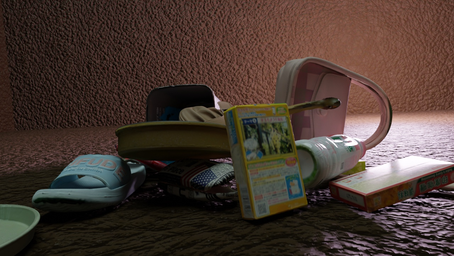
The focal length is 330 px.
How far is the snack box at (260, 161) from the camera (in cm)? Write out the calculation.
Edge pixels: (255, 104), (274, 214)
True size ≈ 14.4 cm
Apparent size = sqrt((274 - 255)^2 + (214 - 104)^2) = 112 px
Distance = focal length * true size / apparent size = 330 * 14.4 / 112 = 42.4 cm
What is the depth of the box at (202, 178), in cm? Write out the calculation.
Edge pixels: (157, 177), (234, 177)
True size ≈ 11.8 cm
Apparent size = 234 - 157 = 77 px
Distance = focal length * true size / apparent size = 330 * 11.8 / 77 = 50.6 cm
